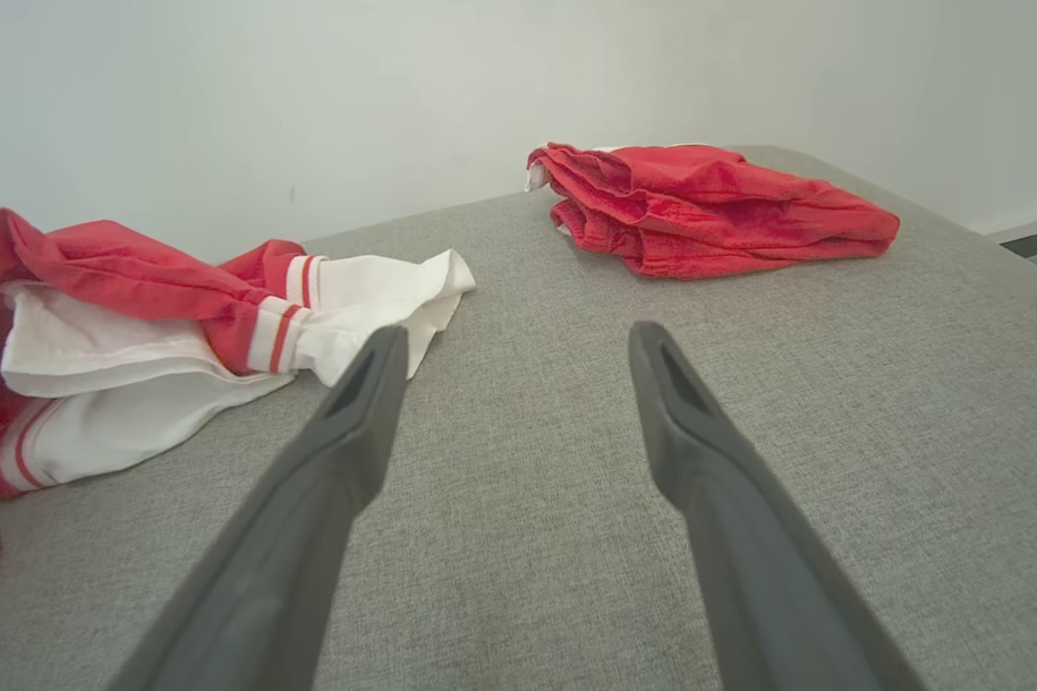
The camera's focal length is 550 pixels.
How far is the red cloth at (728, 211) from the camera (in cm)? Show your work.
True size ≈ 18.8 cm
Edges: (552, 209), (892, 214)
Apparent size = √((892 − 552)² + (214 − 209)²) = 340 px
Distance from the camera = focal length × true size ÷ apparent size = 550 × 18.8 ÷ 340 = 30.4 cm
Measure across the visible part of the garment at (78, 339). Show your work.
True size ≈ 11.4 cm
Edges: (5, 211), (144, 456)
Apparent size = √((144 − 5)² + (456 − 211)²) = 282 px
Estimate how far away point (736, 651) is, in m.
0.067
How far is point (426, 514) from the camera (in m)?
0.204
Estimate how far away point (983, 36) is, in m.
0.622
